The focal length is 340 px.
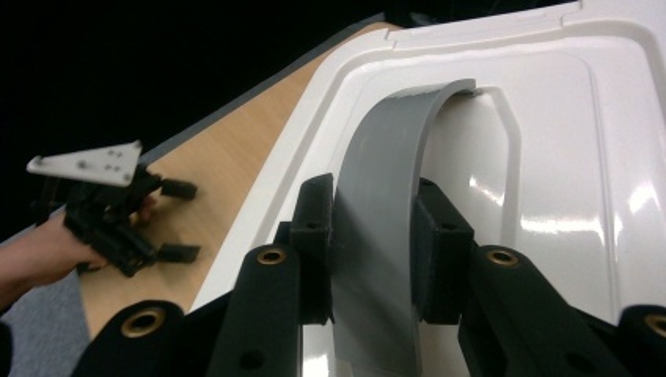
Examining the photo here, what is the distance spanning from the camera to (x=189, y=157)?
493 millimetres

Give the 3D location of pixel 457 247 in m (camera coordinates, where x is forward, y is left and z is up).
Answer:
(0.070, -0.026, -0.012)

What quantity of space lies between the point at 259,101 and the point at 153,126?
9.72 inches

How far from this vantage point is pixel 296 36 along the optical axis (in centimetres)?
81.7

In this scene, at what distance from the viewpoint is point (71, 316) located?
1.135 metres

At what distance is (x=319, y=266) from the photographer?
7.5 cm

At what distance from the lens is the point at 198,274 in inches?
14.21

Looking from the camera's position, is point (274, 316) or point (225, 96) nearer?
point (274, 316)

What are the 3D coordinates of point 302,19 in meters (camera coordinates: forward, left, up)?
(0.812, 0.071, 0.402)

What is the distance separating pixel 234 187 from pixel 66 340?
108.6 cm

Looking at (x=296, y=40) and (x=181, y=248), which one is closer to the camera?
(x=181, y=248)

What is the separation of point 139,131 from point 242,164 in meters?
0.302

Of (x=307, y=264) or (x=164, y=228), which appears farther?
(x=164, y=228)

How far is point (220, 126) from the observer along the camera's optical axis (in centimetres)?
52.2

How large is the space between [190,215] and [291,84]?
0.267 m

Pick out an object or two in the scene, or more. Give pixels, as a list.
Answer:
- grey handle [385,195]

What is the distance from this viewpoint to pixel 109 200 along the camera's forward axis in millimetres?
325

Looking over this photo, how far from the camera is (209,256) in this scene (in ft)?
1.222
